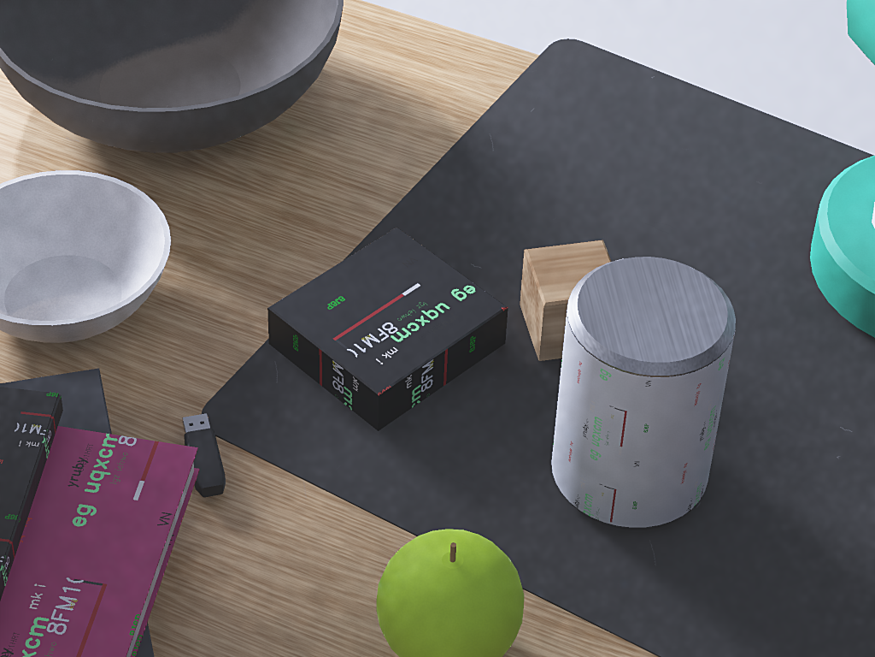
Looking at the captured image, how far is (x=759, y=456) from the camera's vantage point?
1.033 meters

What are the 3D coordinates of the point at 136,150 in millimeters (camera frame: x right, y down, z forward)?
(-160, -94, 1143)

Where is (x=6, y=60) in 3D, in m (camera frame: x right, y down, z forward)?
(-0.225, -0.140, 1.126)

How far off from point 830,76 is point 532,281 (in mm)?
1510

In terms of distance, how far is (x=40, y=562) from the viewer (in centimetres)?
92.2

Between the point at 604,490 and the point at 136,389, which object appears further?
the point at 136,389

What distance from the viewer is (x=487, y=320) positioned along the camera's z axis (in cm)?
105.5

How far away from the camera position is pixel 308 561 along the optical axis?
0.981 metres

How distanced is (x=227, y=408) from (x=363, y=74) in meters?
0.268

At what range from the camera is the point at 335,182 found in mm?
1165

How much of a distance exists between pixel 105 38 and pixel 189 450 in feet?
1.164

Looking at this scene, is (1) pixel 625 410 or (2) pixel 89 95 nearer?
(1) pixel 625 410

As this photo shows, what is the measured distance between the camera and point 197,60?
1.229 metres

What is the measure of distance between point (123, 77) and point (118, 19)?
45 mm

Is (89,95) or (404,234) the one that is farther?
(89,95)

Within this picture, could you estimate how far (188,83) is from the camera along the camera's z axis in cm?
121.5

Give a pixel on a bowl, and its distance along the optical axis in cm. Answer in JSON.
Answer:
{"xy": [76, 254], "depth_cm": 111.2}

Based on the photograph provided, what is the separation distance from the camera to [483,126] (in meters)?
1.201
